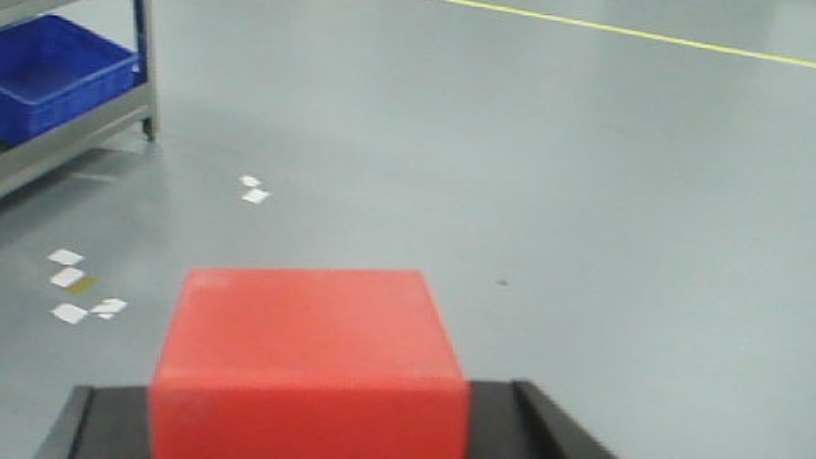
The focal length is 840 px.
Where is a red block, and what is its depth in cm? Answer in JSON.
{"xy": [309, 389], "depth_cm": 8.5}
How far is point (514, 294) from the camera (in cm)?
183.8
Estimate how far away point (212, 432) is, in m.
0.084
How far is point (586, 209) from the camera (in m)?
2.170
